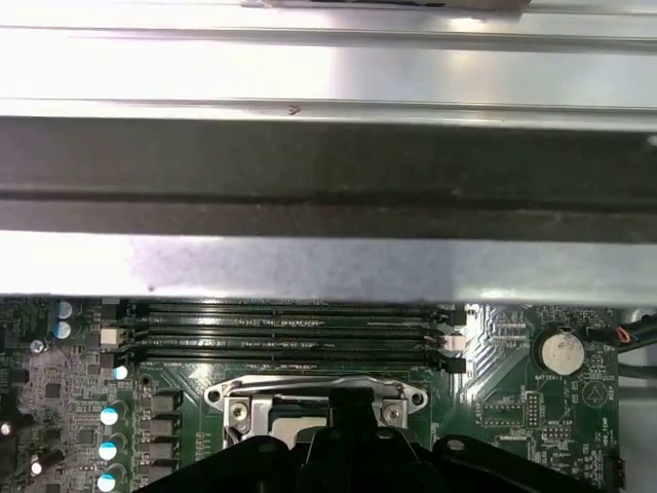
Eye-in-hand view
Depth-wise, which is further back, pixel [35, 22] or pixel [211, 209]? Answer in a sentence. Answer: Pixel [35, 22] is more distant.
Tell me the distance between the camera and pixel [200, 85]. Answer in a sentence. Answer: It's about 223mm away.
Tell me the distance from the viewpoint to pixel [552, 403]. Tell me briefly. Answer: Roughly 189mm.
Straight-line distance, pixel [552, 403] to pixel [569, 33]? Tell me briefly. Answer: About 197mm apart.
How far back from the lens is pixel [307, 50]? Answer in a sentence. Answer: The depth is 223mm.
At what distance from the camera does pixel [646, 377] appear? Tell me briefly. Answer: Roughly 206mm.
depth of pixel [569, 33]
Tell me briefly. Answer: Around 224mm.
